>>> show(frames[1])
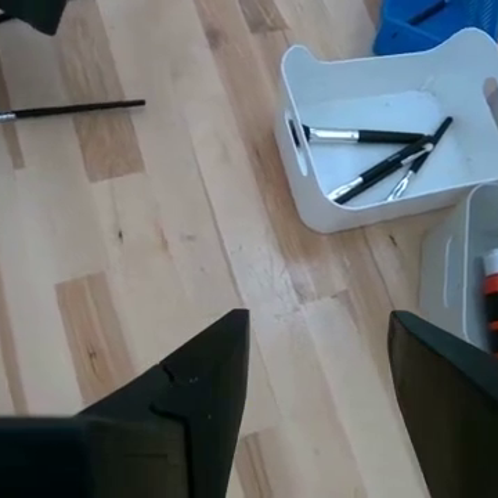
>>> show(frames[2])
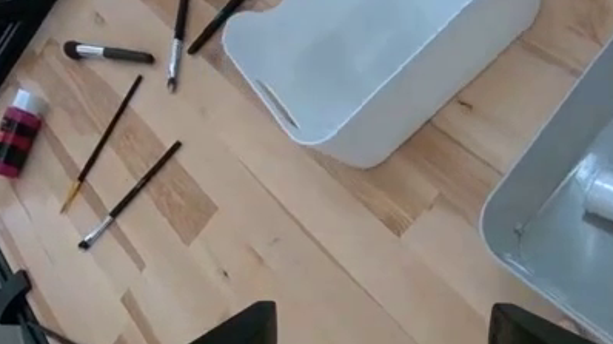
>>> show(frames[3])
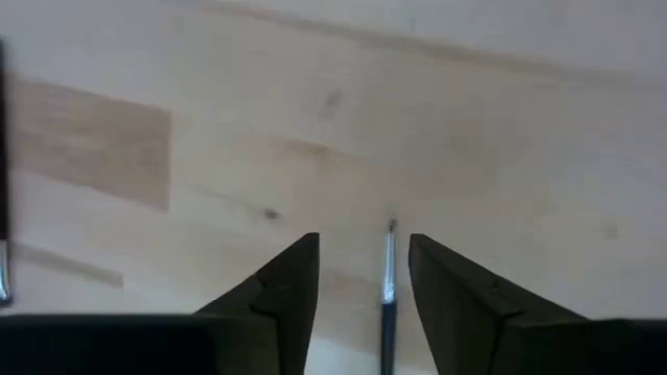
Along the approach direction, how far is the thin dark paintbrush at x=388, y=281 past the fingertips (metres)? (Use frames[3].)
about 0.026 m
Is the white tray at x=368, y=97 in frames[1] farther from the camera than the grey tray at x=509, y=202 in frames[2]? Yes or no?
yes
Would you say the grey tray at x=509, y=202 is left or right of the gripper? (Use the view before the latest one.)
right
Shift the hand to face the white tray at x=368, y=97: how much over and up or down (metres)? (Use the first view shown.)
right by 0.076 m; up by 0.043 m
